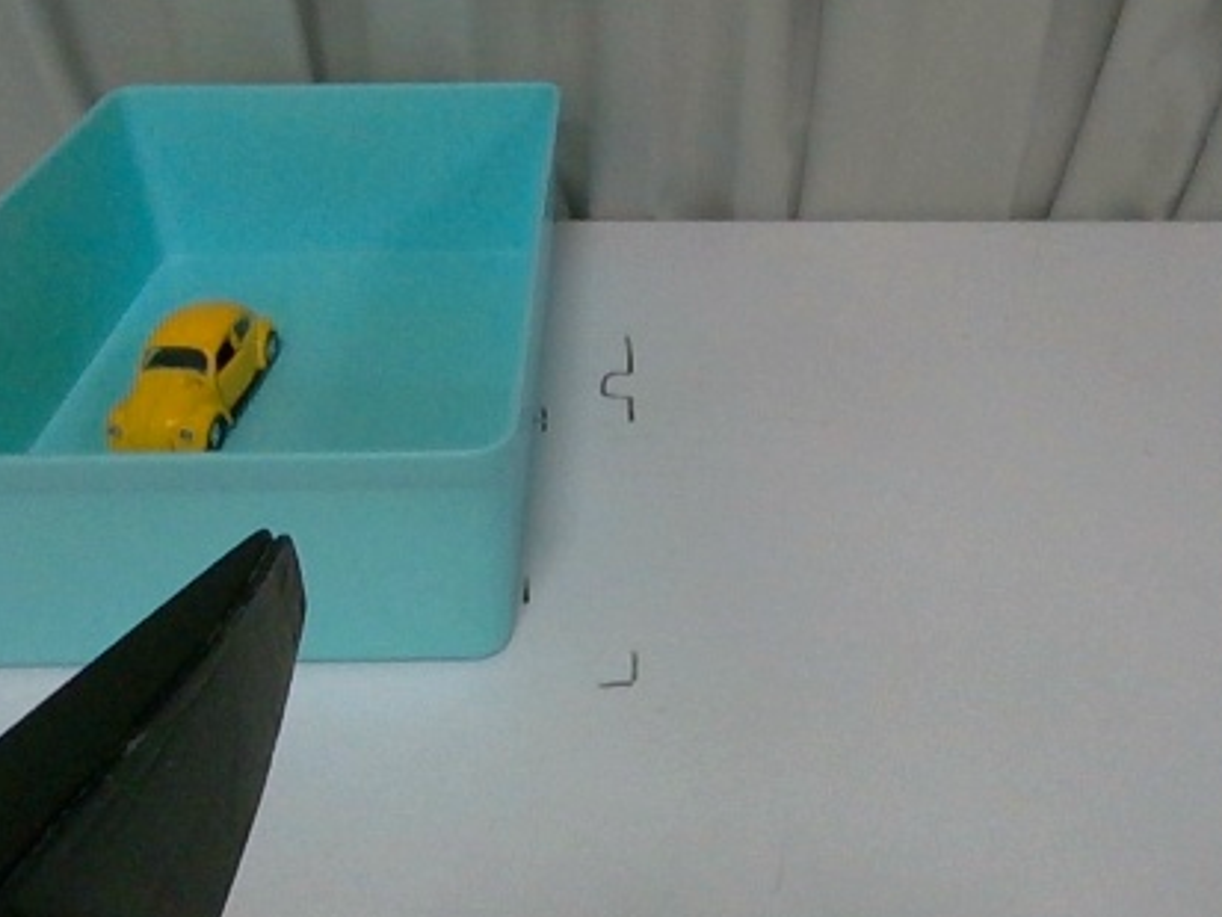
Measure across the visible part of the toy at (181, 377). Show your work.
Real span ≈ 4.6 cm
Endpoints: (143, 353), (237, 414)
Apparent span = sqrt((237 - 143)^2 + (414 - 353)^2) = 112 px
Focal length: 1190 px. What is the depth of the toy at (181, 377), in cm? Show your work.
Distance from the camera = focal length * real span / apparent span = 1190 * 4.6 / 112 = 48.9 cm
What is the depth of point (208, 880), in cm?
8.5
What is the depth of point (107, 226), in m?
0.585
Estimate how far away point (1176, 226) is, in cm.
70.6
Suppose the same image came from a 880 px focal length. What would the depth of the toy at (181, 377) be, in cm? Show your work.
Distance from the camera = focal length * real span / apparent span = 880 * 4.6 / 112 = 36.1 cm
